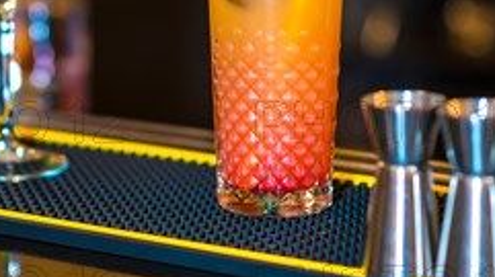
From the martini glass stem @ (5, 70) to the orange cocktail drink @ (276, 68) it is 0.22 m.
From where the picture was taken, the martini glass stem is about 1.38 m away.
